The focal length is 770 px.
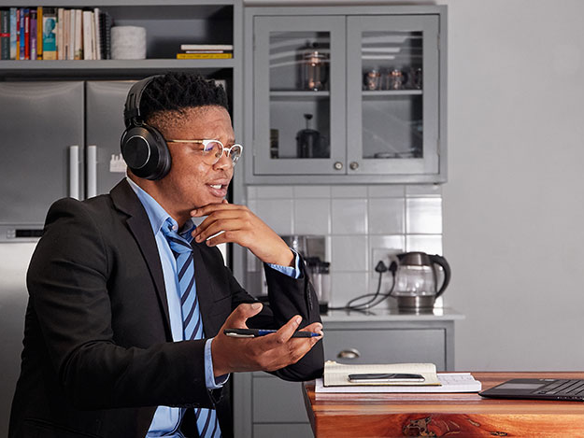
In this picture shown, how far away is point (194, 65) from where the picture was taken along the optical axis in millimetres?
3175

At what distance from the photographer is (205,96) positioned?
1594 mm

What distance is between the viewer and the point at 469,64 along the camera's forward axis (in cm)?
361

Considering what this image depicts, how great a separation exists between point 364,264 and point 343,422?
2.27 metres

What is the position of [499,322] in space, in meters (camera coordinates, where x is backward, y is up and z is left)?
(-3.63, -0.49, -0.98)

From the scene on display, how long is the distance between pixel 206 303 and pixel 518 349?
236 cm

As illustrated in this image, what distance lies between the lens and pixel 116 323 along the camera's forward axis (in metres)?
1.46

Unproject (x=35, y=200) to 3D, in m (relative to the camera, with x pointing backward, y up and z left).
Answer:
(-3.10, 0.07, 1.02)

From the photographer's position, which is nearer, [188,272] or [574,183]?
[188,272]

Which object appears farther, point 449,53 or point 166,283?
point 449,53

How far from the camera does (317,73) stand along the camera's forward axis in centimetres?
330

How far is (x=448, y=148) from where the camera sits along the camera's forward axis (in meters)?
3.61

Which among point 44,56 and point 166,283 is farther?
point 44,56

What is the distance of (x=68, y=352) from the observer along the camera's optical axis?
4.31ft

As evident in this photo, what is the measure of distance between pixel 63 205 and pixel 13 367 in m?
1.86

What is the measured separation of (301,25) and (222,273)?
1.76m

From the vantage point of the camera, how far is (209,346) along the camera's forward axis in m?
1.22

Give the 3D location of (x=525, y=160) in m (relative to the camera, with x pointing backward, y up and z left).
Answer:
(-3.62, 0.28, -1.09)

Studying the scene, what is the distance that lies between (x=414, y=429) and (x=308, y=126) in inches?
82.5

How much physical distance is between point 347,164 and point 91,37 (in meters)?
1.19

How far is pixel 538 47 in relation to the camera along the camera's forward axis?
3619 millimetres
